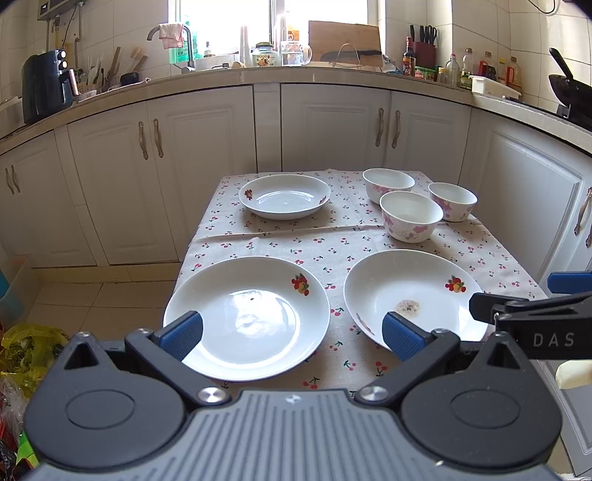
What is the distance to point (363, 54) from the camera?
1.02m

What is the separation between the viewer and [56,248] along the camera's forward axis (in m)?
0.99

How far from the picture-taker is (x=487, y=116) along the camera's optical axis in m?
0.74

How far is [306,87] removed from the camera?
2.541 ft

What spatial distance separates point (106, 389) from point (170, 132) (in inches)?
37.08

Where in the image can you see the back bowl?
(388, 183)

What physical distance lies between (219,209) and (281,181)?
15.1 centimetres

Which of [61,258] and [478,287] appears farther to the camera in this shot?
[61,258]

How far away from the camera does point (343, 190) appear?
23.24 inches

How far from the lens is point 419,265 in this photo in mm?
349

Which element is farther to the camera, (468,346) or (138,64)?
(138,64)

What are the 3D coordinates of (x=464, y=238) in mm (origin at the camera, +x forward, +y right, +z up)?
(437, 313, 19)

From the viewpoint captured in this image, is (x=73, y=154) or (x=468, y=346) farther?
(x=73, y=154)

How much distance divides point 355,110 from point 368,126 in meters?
0.08

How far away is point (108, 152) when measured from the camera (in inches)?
31.62

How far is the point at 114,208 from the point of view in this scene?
0.93 m

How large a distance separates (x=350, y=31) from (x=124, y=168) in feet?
3.80

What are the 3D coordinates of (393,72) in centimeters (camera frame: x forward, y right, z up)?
(105.6, 47.4, 83.6)
